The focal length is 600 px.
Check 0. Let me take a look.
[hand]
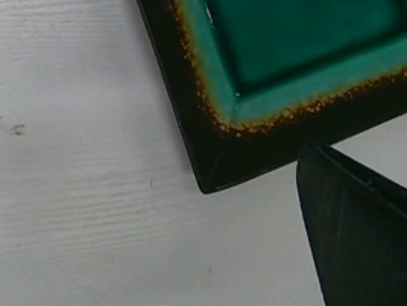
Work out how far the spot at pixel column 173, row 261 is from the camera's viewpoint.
365 millimeters.

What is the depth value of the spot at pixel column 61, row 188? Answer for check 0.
340 millimeters.

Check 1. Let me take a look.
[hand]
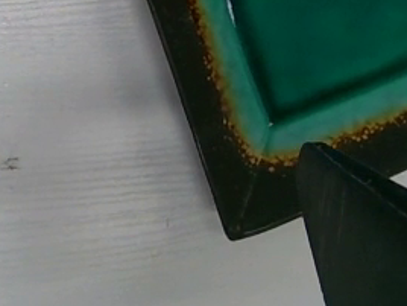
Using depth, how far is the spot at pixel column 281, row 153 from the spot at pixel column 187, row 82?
60 millimeters.

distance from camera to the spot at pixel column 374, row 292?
109 millimeters.

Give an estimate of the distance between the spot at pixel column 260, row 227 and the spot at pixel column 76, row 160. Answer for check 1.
92 millimeters.

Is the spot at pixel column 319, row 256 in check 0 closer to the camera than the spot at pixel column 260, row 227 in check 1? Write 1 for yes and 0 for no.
1

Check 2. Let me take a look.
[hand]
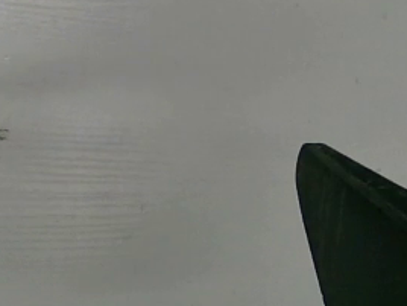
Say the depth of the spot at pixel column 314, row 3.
322 millimeters.

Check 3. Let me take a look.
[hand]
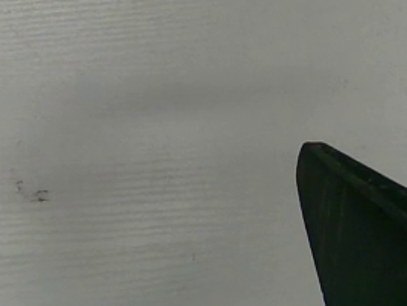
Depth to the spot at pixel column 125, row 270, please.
303 millimeters.

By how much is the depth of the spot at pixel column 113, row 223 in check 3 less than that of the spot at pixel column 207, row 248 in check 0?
72 millimeters.

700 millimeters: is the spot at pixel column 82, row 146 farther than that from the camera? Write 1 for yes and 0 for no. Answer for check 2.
0

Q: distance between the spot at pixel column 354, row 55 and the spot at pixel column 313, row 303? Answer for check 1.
133 millimeters.

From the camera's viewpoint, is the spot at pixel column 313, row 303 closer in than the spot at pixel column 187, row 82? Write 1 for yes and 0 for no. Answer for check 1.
0

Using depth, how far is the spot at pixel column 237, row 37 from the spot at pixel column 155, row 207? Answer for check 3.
94 millimeters.

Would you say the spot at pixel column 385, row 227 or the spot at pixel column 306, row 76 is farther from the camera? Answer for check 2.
The spot at pixel column 306, row 76.

